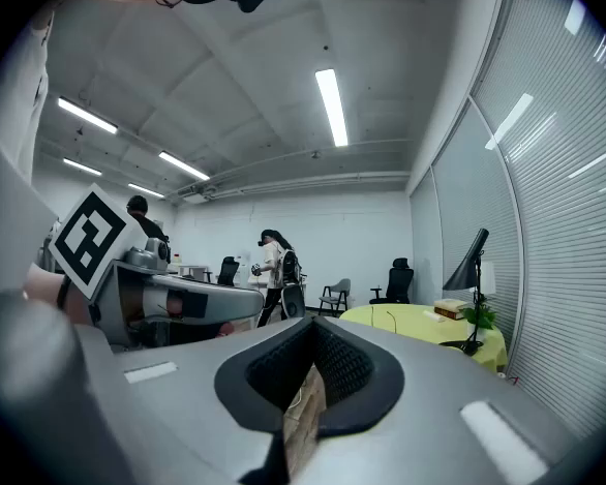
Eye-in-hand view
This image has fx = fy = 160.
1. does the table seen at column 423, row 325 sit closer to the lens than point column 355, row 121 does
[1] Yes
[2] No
1
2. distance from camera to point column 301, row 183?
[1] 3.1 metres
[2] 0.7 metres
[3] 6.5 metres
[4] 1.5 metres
1
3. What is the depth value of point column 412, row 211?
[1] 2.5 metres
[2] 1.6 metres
1
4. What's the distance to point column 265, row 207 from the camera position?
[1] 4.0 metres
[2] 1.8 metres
1
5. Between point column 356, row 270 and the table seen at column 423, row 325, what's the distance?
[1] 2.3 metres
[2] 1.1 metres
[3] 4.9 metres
1
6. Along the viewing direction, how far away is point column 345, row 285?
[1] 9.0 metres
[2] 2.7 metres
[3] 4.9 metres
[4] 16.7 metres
2
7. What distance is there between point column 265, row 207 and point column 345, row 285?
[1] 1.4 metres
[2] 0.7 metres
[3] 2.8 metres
3
